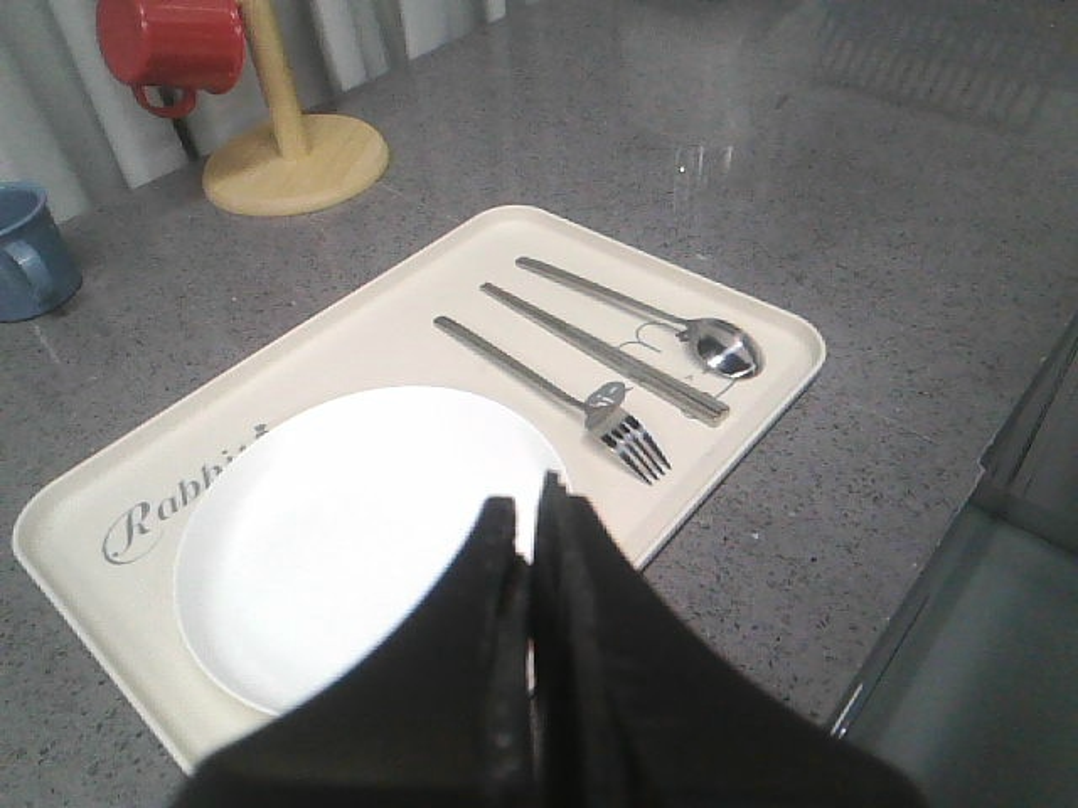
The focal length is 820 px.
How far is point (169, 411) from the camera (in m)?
0.461
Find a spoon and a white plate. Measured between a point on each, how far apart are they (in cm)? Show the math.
Spoon: pixel (725, 349), depth ≈ 47.9 cm
White plate: pixel (334, 522), depth ≈ 40.6 cm
Difference in the image plane ≈ 22.5 cm
Depth difference = 47.9 - 40.6 = 7.3 cm
Distance = sqrt(difference in the image plane^2 + depth difference^2) = sqrt(22.5^2 + 7.3^2) = 23.7 cm
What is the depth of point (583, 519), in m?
0.109
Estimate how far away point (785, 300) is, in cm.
51.7
